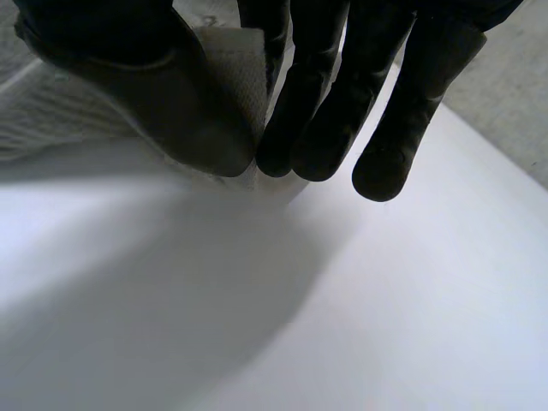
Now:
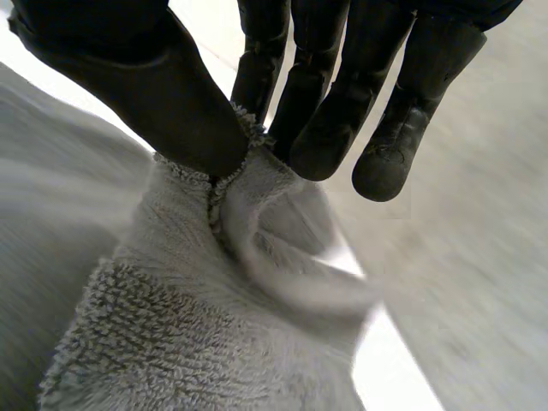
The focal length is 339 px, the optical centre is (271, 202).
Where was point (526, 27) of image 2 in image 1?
out of view
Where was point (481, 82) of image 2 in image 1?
out of view
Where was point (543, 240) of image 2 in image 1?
out of view
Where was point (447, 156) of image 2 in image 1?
out of view
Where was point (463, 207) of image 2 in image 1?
out of view
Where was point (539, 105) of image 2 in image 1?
out of view
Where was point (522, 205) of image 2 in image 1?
out of view
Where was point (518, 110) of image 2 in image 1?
out of view
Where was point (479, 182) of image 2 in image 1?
out of view
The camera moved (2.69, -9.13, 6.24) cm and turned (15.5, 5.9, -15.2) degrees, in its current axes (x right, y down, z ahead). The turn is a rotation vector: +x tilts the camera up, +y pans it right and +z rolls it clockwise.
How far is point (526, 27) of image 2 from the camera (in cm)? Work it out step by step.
In image 1: out of view, so can't triangulate
Estimated depth ≈ 49.8 cm
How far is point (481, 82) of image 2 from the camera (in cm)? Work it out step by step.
In image 1: out of view, so can't triangulate
Estimated depth ≈ 52.5 cm
